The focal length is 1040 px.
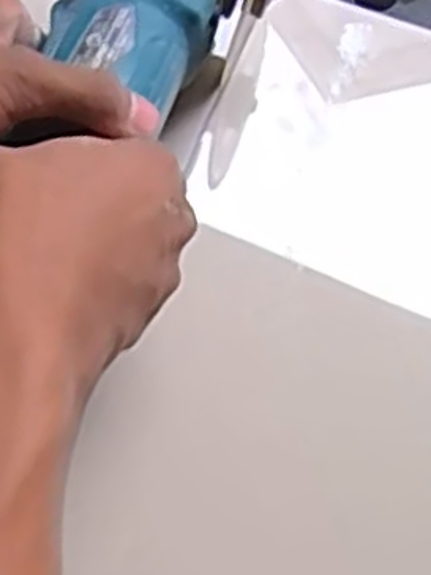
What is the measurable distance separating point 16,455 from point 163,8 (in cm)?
22.9

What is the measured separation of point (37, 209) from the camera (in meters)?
0.34

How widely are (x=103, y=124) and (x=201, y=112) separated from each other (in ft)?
0.39

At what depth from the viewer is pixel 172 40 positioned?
17.33 inches

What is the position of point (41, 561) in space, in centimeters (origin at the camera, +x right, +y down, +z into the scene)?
(-4.8, 7.6, 28.6)

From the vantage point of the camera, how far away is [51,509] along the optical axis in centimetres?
29.2

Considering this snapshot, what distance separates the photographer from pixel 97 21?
1.416 feet

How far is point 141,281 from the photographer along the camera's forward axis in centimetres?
36.8

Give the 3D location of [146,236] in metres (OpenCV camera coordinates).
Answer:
(-0.025, -0.019, 0.373)

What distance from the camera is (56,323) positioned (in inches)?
12.48

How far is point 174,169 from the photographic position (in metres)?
0.40

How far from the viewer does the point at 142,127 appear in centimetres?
41.3

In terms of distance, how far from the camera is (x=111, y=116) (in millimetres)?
402

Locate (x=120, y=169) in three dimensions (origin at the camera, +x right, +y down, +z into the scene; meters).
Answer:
(-0.035, -0.043, 0.375)

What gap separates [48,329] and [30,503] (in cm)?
5.4
